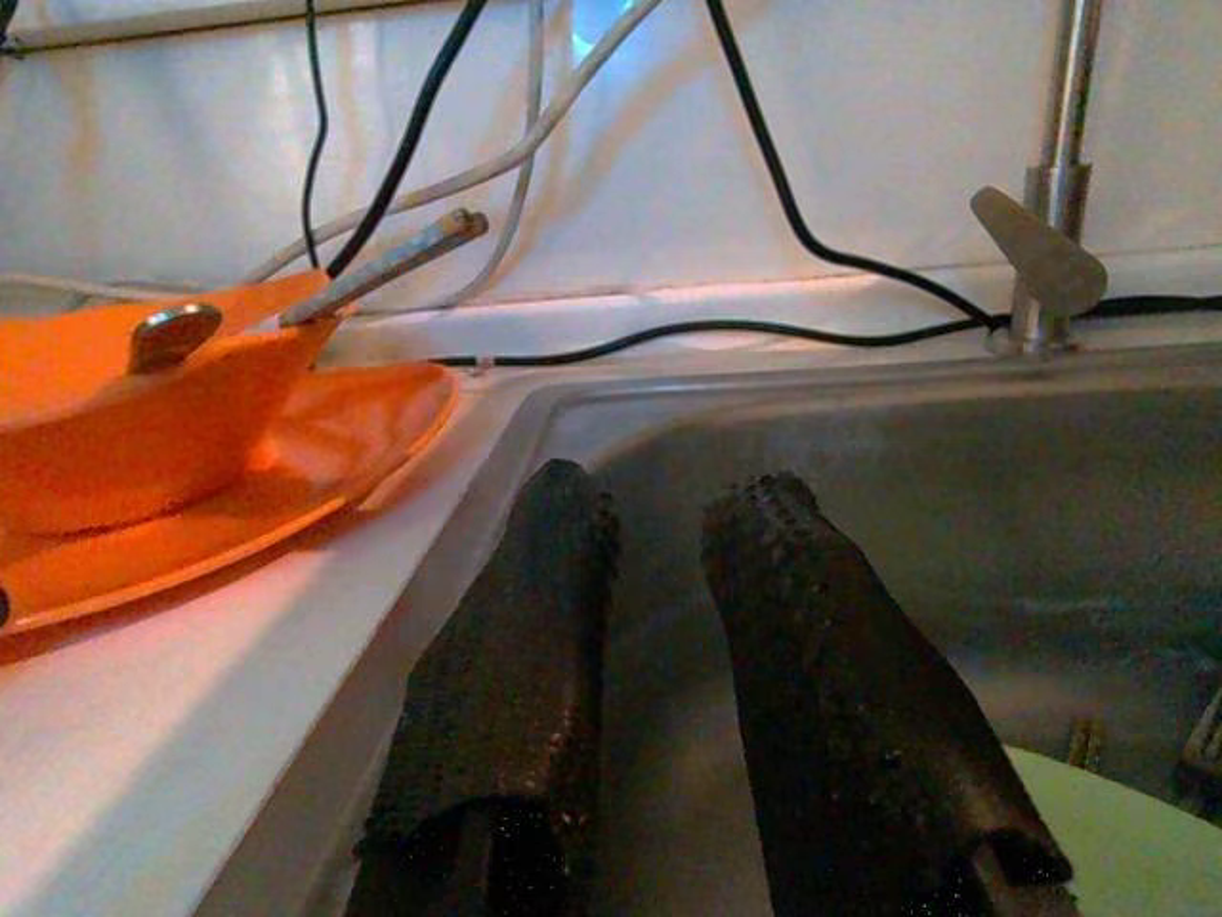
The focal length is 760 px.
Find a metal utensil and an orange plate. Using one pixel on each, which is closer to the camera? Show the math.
Metal utensil: at (176, 333), depth ≈ 21.0 cm
Orange plate: at (350, 428), depth ≈ 30.4 cm
Comparison: 21.0 < 30.4
Closer: metal utensil
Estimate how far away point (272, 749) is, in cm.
15.8
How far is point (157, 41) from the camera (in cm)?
40.9
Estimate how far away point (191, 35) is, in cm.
40.6
